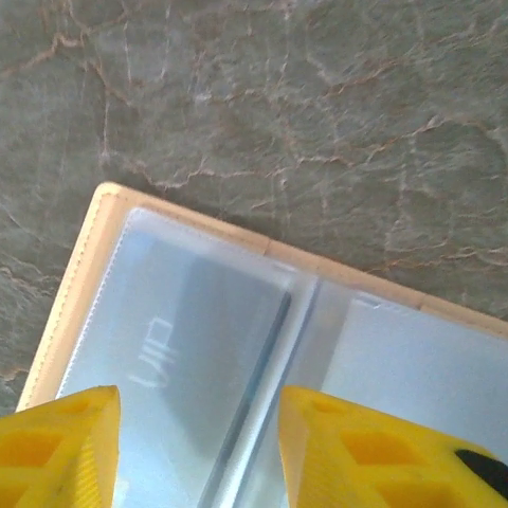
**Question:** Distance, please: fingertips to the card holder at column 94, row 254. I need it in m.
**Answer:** 0.064

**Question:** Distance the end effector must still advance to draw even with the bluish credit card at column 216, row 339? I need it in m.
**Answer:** 0.029

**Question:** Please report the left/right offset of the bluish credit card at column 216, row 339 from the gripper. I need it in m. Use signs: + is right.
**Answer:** +0.005

